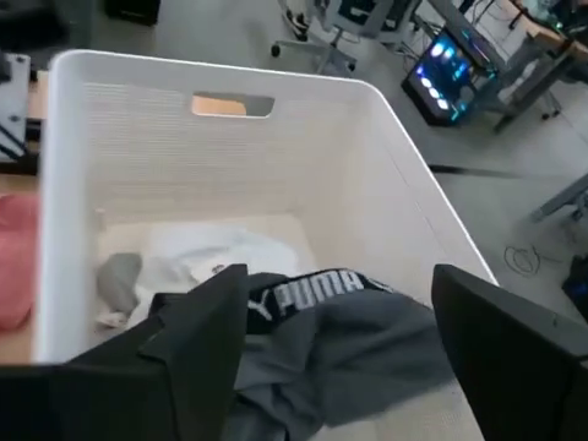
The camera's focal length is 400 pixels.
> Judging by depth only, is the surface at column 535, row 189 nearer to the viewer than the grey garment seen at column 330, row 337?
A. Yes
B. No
B. No
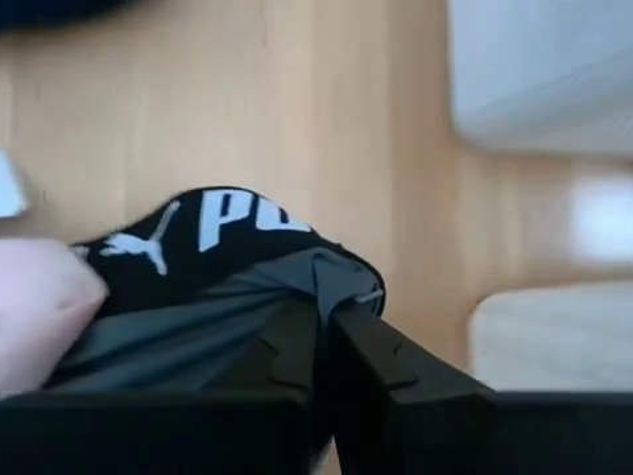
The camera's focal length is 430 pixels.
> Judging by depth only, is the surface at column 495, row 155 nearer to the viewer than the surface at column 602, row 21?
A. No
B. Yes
A. No
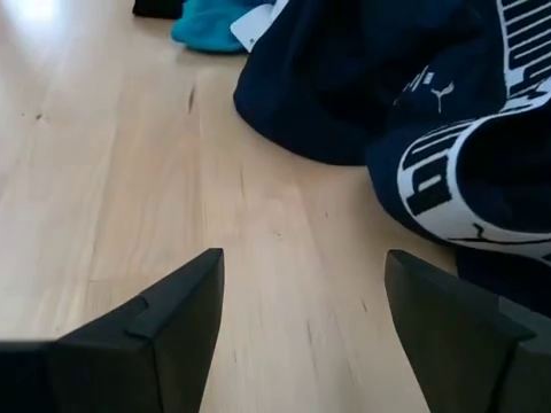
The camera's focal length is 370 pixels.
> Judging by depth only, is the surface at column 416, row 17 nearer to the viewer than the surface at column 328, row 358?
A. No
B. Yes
A. No
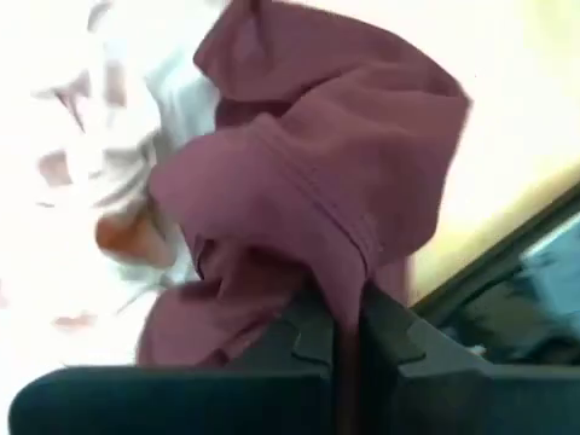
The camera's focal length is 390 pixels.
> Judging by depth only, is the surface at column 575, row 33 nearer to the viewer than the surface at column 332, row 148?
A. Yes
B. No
B. No
